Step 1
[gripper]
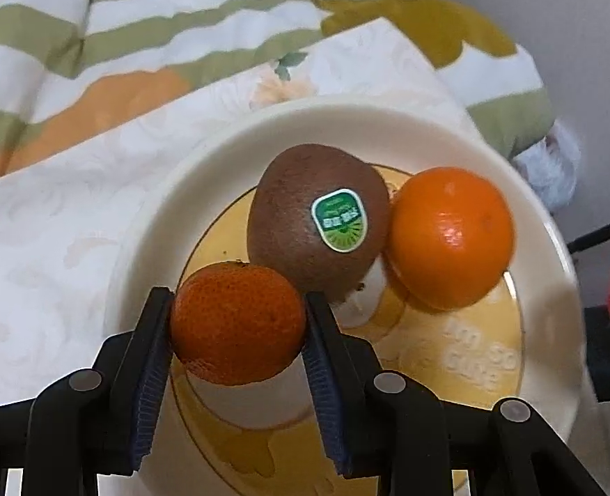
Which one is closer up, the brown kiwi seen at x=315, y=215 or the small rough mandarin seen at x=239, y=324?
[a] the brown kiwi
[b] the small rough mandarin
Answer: [b]
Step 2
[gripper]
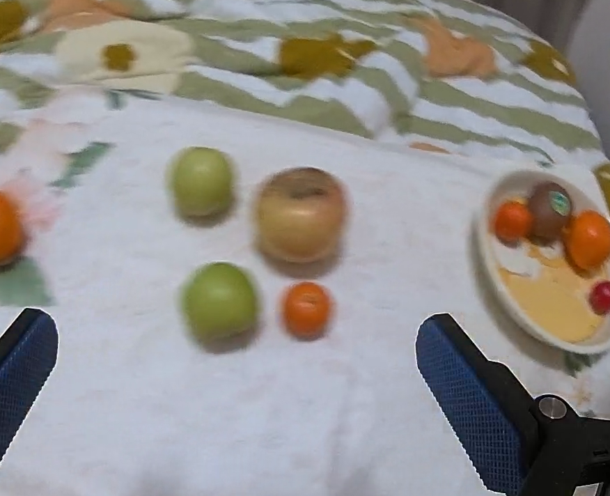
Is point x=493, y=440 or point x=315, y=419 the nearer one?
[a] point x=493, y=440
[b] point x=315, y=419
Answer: [a]
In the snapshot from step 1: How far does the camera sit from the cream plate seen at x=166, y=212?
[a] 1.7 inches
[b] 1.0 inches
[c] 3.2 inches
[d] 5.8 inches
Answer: [d]
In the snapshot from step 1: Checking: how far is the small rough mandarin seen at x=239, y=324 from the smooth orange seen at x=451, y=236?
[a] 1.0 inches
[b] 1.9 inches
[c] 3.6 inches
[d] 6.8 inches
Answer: [c]
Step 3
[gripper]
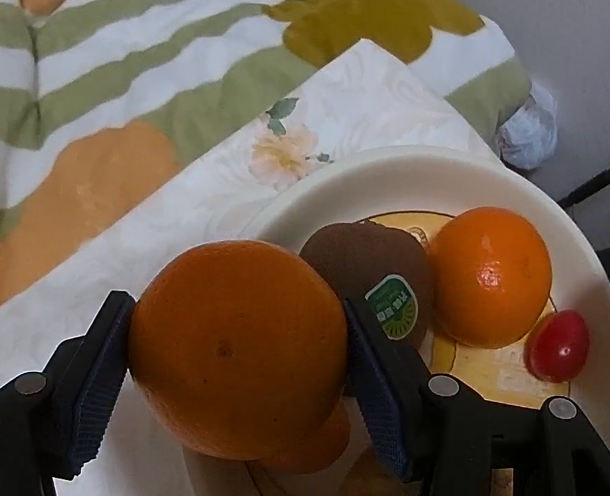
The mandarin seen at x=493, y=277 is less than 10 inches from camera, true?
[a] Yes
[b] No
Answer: [a]
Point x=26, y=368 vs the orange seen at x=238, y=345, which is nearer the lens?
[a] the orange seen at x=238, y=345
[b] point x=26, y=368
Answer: [a]
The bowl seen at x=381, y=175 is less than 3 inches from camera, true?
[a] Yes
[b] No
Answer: [b]
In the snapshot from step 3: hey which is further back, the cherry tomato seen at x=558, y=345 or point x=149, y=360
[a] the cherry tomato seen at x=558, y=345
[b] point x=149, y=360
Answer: [a]
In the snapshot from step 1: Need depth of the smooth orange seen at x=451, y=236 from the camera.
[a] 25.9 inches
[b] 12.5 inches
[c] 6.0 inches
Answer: [c]
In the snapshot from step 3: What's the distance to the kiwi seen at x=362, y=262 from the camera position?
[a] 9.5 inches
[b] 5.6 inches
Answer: [b]
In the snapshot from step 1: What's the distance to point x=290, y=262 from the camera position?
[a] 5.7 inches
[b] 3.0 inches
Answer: [a]
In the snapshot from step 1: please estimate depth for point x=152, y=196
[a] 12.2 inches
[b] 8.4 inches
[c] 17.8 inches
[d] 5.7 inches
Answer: [d]
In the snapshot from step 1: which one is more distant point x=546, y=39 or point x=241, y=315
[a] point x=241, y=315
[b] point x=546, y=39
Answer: [b]
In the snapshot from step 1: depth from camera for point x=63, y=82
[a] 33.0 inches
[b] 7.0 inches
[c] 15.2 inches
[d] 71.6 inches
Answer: [c]
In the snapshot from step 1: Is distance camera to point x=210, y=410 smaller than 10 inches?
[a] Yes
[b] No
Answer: [a]
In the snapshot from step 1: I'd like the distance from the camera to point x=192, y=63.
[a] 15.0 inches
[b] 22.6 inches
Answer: [a]
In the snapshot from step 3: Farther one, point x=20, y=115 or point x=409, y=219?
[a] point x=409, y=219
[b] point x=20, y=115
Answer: [b]
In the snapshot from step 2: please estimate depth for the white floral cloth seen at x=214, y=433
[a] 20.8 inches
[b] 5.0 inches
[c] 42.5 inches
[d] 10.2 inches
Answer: [d]
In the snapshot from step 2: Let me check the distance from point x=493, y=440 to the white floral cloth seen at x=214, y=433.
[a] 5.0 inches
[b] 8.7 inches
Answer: [b]
